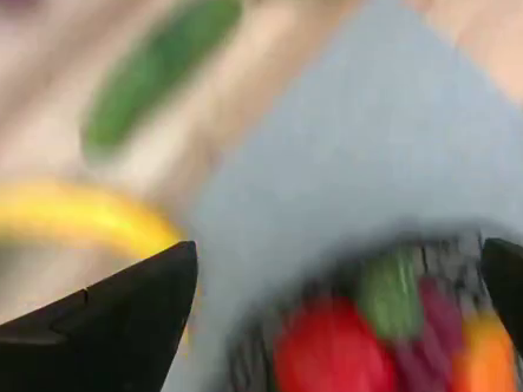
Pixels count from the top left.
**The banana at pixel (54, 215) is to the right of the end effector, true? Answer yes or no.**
No

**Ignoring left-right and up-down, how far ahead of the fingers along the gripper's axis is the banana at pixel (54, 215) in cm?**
14.1 cm

